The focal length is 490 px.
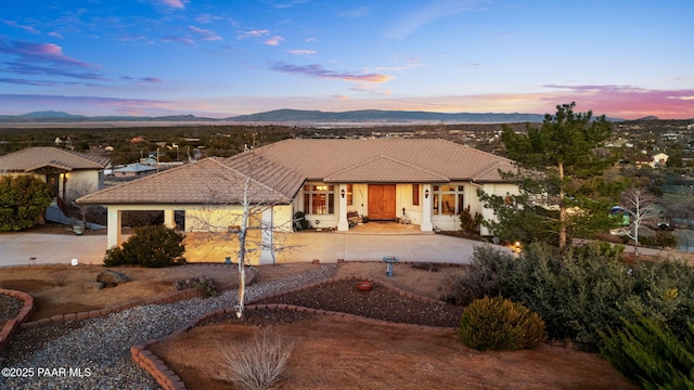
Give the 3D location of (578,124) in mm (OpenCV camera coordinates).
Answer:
(5855, -1796, 12328)

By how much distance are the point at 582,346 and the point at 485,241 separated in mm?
12207

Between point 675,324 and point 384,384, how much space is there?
14.7ft

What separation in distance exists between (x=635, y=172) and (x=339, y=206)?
27456 millimetres

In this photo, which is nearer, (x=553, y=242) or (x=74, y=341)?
(x=74, y=341)

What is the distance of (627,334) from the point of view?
6582 mm

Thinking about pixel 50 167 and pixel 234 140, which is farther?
pixel 234 140

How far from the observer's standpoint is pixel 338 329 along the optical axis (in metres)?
8.11

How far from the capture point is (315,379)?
618 centimetres

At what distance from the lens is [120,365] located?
7254mm

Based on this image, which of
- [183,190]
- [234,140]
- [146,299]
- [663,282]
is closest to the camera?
[663,282]

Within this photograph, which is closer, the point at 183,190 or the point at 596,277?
the point at 596,277

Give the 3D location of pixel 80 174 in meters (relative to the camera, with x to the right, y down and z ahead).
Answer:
(-13.99, -1.05, 25.61)

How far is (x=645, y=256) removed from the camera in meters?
16.3

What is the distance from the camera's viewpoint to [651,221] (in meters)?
25.4

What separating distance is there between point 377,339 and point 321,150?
18809 mm

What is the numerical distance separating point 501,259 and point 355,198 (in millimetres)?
12845

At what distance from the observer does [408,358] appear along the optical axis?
682 cm

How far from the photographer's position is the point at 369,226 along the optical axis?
866 inches

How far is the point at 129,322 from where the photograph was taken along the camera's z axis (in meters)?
9.13

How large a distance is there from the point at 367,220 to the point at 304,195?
125 inches

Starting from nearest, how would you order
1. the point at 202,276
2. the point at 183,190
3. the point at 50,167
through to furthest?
the point at 202,276, the point at 183,190, the point at 50,167

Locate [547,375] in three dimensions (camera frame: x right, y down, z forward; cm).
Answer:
(263, 237, 640)
